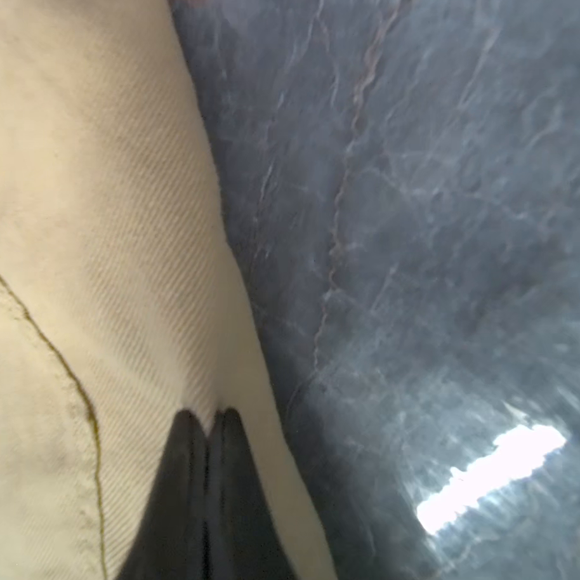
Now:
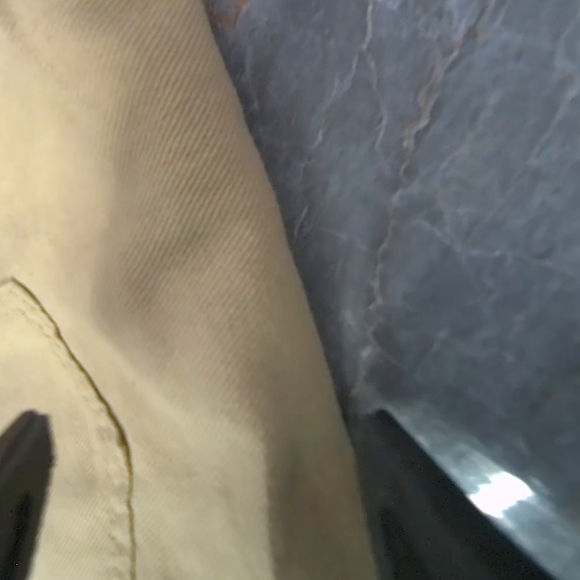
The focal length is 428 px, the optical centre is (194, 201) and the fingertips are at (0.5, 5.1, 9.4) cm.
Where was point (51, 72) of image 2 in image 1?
[15, 45]
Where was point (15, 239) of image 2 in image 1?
out of view
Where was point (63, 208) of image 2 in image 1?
[28, 190]
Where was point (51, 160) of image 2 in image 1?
[18, 140]
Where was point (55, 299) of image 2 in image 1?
[21, 281]
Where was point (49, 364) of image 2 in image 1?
[21, 345]
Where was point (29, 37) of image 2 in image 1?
out of view
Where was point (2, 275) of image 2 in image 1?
out of view
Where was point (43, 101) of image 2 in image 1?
[9, 76]
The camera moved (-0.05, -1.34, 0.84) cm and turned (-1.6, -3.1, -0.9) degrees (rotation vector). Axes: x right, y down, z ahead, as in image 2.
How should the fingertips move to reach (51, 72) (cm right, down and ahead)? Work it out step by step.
In image 1: (15, 45)
Lens distortion: small
Without the rotation = (15, 45) rotated by (1.6, 3.1, 0.9) degrees = (42, 32)
Parallax in y = 32 - 72 = -40 px
Pixels from centre = 32 - 201 = -169 px
Depth = (focal length * move down - pixels from centre * move ahead) / parallax = (428 * (-1.34) - (-169) * 0.84) / (-40) = (-573.52 - (-141.96)) / (-40) = -431.56 / (-40) = 10.8 cm
Right of the camera: about -3.6 cm
Down from the camera: about -3.1 cm
From the fingertips = (right, down, depth) - fingertips = (-3.6, -3.1, 10.8) - (0.5, 5.1, 9.4) = (-4.1, -8.2, 1.4) cm
Is that point where the fingertips would close? no
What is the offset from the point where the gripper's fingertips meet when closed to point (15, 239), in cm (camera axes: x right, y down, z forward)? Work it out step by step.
In image 1: out of view, so can't triangulate
Depth by eye: about 14.1 cm
Right of the camera = (x - centre x) * depth / focal length = (15 - 194) * 14.1 / 428 = -5.9 cm
Down from the camera = (y - centre y) * depth / focal length = (239 - 201) * 14.1 / 428 = 1.3 cm
From the fingertips = (right, down, depth) - fingertips = (-5.9, 1.3, 14.1) - (0.5, 5.1, 9.4) = (-6.4, -3.8, 4.7) cm
Is that point where the fingertips would close? no
